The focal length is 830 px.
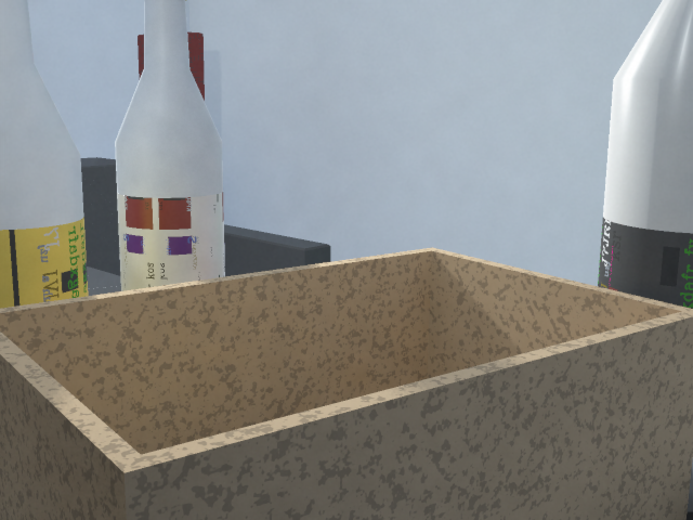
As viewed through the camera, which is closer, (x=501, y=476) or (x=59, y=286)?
(x=501, y=476)

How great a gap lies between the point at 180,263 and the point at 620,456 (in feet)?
1.069

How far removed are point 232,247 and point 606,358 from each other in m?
1.457

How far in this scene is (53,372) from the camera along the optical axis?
414mm

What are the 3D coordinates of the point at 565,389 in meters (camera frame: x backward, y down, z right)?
(-0.351, 0.055, 0.092)

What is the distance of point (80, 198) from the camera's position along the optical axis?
47.8 centimetres

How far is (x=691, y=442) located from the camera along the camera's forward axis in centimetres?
42.2

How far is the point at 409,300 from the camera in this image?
551 millimetres

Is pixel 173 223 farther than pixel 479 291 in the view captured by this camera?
Yes

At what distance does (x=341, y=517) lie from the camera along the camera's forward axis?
28.6cm

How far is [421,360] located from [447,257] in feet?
0.248

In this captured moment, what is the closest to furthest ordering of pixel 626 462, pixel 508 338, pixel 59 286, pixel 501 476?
1. pixel 501 476
2. pixel 626 462
3. pixel 59 286
4. pixel 508 338

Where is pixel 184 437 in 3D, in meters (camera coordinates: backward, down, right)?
(-0.465, 0.099, -0.091)

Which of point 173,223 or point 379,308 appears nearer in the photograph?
point 379,308

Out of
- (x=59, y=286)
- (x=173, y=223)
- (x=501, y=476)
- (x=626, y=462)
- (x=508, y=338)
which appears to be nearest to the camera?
(x=501, y=476)

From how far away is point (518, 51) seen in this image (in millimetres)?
2827

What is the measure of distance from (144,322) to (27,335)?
6.0cm

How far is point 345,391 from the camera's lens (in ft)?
1.742

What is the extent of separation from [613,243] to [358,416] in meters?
0.237

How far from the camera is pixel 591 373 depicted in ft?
1.181

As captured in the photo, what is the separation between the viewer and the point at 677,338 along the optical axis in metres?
0.397

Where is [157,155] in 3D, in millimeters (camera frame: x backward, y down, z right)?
(-566, -71, -128)

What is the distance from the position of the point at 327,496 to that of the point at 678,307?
0.229 m
